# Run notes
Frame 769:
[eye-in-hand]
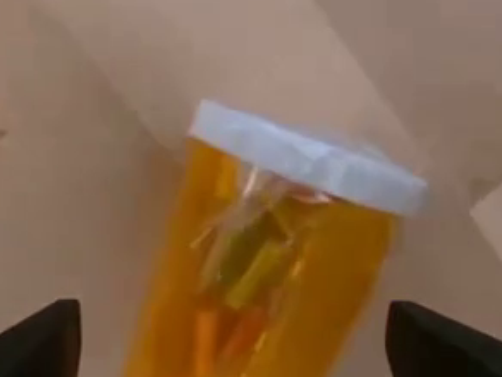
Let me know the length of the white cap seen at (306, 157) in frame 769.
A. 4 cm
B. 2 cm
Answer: A
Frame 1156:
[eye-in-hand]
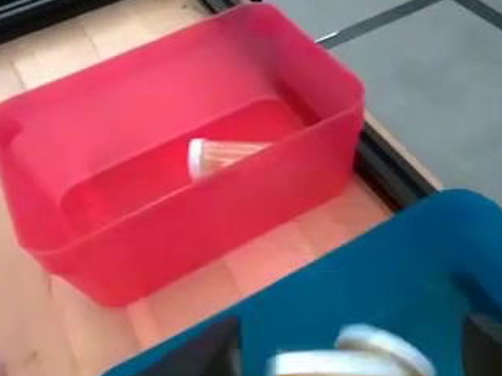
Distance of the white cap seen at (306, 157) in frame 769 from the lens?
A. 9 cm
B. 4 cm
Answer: A
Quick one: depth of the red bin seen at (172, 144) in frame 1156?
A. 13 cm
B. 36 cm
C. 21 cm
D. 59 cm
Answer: B
